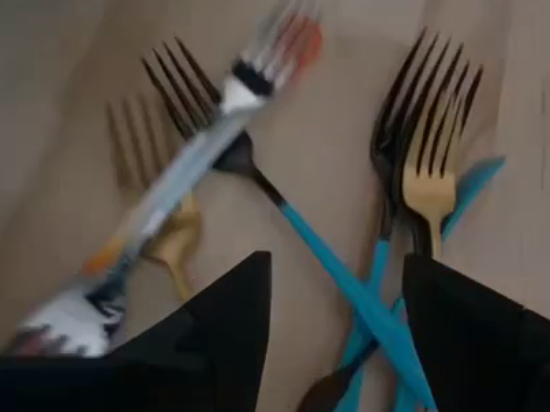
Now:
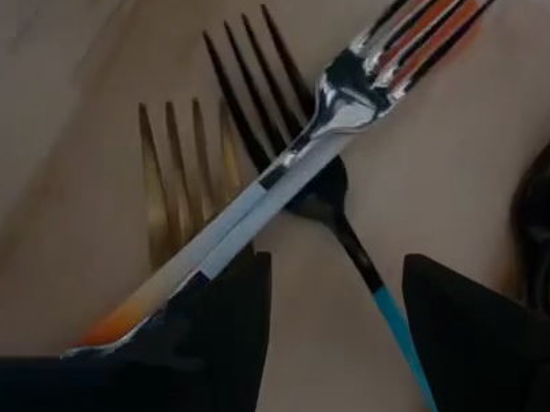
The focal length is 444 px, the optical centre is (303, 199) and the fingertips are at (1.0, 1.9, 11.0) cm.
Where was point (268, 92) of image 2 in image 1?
[188, 92]
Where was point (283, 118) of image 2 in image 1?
[200, 107]
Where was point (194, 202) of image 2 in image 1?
[147, 162]
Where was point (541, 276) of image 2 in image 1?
[394, 186]
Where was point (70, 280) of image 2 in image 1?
[67, 226]
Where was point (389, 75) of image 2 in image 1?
[267, 70]
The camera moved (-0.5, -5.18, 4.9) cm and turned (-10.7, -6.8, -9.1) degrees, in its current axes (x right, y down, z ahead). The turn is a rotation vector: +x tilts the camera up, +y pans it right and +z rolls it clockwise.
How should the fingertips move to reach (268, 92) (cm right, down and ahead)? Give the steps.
Match in image 1: (188, 92)
Lens distortion: small
Without the rotation = (188, 92) rotated by (10.7, 6.8, 9.1) degrees = (263, -11)
Parallax in y = -11 - 92 = -103 px
Pixels from centre = -11 - 199 = -210 px
Depth = (focal length * move down - pixels from centre * move ahead) / parallax = (444 * (-5.18) - (-210) * 4.9) / (-103) = (-2299.92 - (-1029)) / (-103) = -1270.92 / (-103) = 12.3 cm
Right of the camera = (x - centre x) * depth / focal length = (268 - 303) * 12.3 / 444 = -1.0 cm
Down from the camera = (y - centre y) * depth / focal length = (92 - 199) * 12.3 / 444 = -3.0 cm
From the fingertips = (right, down, depth) - fingertips = (-1.0, -3.0, 12.3) - (1.0, 1.9, 11.0) = (-2.0, -4.9, 1.3) cm
Between the fingers? no
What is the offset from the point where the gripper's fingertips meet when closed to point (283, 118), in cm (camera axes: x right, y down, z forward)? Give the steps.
Match in image 1: (200, 107)
Lens distortion: small
Without the rotation = (200, 107) rotated by (10.7, 6.8, 9.1) degrees = (273, 7)
Parallax in y = 7 - 118 = -111 px
Pixels from centre = 7 - 199 = -192 px
Depth = (focal length * move down - pixels from centre * move ahead) / parallax = (444 * (-5.18) - (-192) * 4.9) / (-111) = (-2299.92 - (-940.8)) / (-111) = -1359.12 / (-111) = 12.2 cm
Right of the camera = (x - centre x) * depth / focal length = (283 - 303) * 12.2 / 444 = -0.5 cm
Down from the camera = (y - centre y) * depth / focal length = (118 - 199) * 12.2 / 444 = -2.2 cm
From the fingertips = (right, down, depth) - fingertips = (-0.5, -2.2, 12.2) - (1.0, 1.9, 11.0) = (-1.5, -4.1, 1.2) cm
Between the fingers? no
